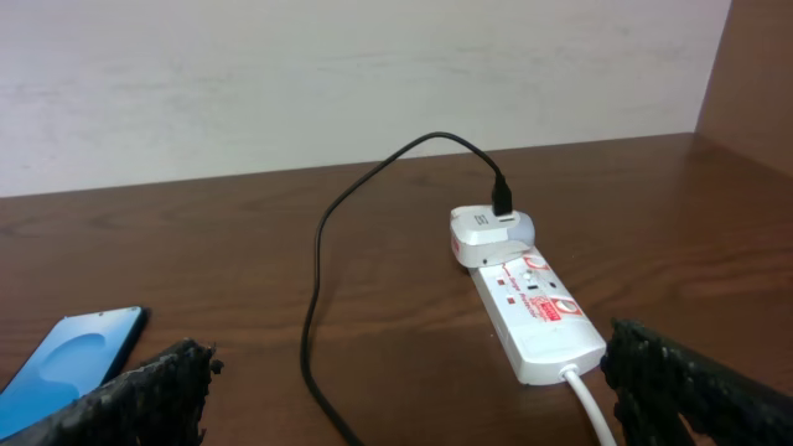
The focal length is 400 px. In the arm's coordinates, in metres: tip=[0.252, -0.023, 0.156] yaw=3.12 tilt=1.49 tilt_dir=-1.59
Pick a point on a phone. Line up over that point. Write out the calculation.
Phone: pixel (78, 358)
Spot straight below the gripper: below the image
Gap right in the image: about -0.249 m
Gap up in the image: about 0.148 m
Image right, in the arm's axes = (cos(yaw), sin(yaw)) = (cos(3.12), sin(3.12)) = (-1.000, 0.022)
Image up, in the arm's axes = (-sin(yaw), cos(yaw)) = (-0.022, -1.000)
Move = gap right * image right + gap up * image up = -0.249 * (-1.000, 0.022) + 0.148 * (-0.022, -1.000) = (0.246, -0.153) m
Goal = tip + move = (0.252, -0.023) + (0.246, -0.153) = (0.498, -0.176) m
Distance to move = sqrt(0.246^2 + (-0.153)^2) = 0.290 m
Lined up before moving (within 0.02 m)? 0.290 >= 0.02, so no
